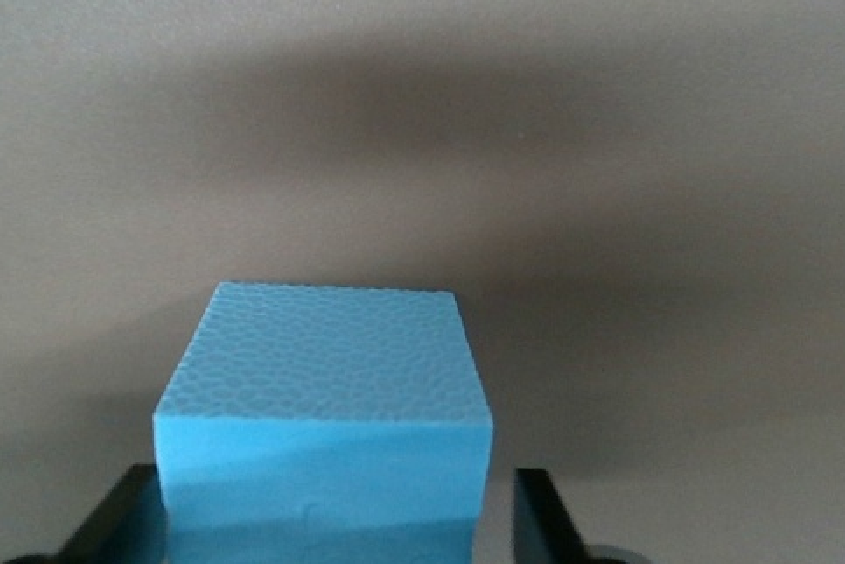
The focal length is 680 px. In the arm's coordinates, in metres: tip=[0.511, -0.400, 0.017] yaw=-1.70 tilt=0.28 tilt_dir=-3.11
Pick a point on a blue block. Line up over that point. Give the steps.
Blue block: pixel (326, 347)
Where the gripper would land: (340, 488)
Offset right in the image ≈ -0.001 m
Offset up in the image ≈ 0.045 m
Image right, in the arm's axes = (cos(yaw), sin(yaw)) = (cos(-1.70), sin(-1.70)) = (-0.129, -0.992)
Image up, in the arm's axes = (-sin(yaw), cos(yaw)) = (0.992, -0.129)
Move = offset right × image right + offset up × image up = -0.001 × (-0.129, -0.992) + 0.045 × (0.992, -0.129) = (0.045, -0.005) m
New position = tip + move = (0.511, -0.400) + (0.045, -0.005) = (0.556, -0.405) m
Length of the move = √(0.045² + (-0.005)²) = 0.045 m
Lined up before moving (within 0.02 m)? 0.045 ≥ 0.02, so no
